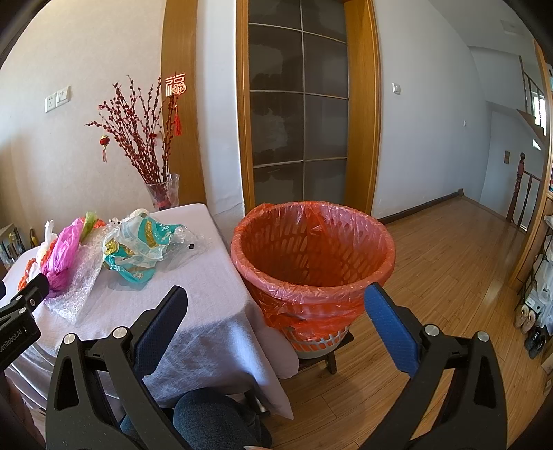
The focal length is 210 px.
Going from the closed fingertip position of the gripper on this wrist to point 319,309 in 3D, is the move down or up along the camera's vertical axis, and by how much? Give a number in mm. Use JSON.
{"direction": "down", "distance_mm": 71}

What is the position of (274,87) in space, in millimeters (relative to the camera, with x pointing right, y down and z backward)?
(-12, -900, -1195)

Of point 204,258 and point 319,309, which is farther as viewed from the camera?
point 204,258

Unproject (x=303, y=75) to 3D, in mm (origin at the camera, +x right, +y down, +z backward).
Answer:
(189, -1043, -1224)

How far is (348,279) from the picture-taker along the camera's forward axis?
1.559 ft

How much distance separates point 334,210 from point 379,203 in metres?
1.43

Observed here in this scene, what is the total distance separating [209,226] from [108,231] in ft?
0.68

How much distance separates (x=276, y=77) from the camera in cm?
116.3

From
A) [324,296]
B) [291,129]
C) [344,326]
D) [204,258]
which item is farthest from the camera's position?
[291,129]

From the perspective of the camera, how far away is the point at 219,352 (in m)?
0.23

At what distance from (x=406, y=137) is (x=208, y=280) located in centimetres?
193.5

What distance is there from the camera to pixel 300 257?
519 mm

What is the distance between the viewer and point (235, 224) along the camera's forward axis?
3.887ft

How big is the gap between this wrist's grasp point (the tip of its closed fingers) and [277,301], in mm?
149

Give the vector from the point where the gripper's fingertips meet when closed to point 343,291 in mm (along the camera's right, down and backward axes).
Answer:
(79, 43, -110)

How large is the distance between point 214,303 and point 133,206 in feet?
3.08

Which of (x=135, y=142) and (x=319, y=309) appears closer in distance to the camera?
(x=319, y=309)

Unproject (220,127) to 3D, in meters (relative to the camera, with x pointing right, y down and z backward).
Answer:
(-0.269, -0.467, -0.925)

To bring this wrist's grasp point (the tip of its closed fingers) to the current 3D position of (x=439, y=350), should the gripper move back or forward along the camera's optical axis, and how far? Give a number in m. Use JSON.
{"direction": "back", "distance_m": 0.081}

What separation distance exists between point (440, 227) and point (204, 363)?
2369 millimetres

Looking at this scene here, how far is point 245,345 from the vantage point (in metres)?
0.24

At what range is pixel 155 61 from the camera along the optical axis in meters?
0.64

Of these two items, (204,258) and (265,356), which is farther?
(204,258)

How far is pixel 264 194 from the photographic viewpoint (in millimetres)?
1515

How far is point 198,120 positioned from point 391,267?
0.96 m

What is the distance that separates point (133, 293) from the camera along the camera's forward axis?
0.24 meters

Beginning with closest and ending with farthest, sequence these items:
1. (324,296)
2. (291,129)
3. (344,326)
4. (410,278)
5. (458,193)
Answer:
(324,296) → (344,326) → (410,278) → (291,129) → (458,193)
